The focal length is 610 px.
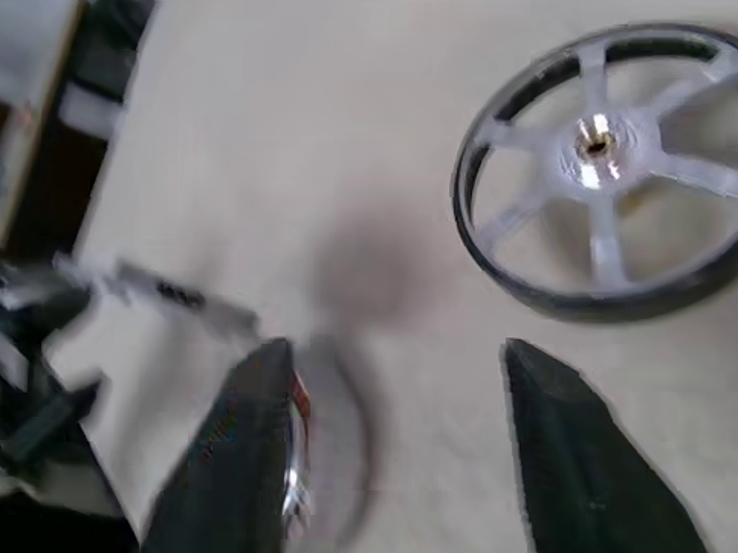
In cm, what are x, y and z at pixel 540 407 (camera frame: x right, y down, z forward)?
(2.3, 1.7, 8.2)

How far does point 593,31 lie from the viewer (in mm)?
176

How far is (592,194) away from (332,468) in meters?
0.130

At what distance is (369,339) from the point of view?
0.720 ft

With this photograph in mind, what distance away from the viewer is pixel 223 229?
1.111ft

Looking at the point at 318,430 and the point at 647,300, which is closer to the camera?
the point at 647,300

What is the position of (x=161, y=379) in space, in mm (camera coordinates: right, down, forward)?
(-122, 61, 350)

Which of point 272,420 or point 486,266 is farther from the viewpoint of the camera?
point 486,266

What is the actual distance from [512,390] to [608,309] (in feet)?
0.195

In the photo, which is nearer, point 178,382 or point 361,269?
point 361,269

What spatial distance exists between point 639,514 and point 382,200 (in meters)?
0.179

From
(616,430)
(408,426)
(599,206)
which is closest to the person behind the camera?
(616,430)

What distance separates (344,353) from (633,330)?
0.108 meters

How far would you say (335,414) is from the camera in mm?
219

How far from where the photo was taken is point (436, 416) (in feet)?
0.615

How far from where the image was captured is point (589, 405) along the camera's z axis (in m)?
0.080

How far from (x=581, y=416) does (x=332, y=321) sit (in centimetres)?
16.5

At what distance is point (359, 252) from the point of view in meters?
0.237

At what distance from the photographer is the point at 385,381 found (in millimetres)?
208

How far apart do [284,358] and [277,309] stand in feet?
0.590

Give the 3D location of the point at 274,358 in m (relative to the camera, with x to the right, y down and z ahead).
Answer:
(-0.014, 0.013, 0.093)

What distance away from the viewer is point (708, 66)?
5.60 inches

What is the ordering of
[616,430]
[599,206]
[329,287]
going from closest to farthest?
[616,430] → [599,206] → [329,287]
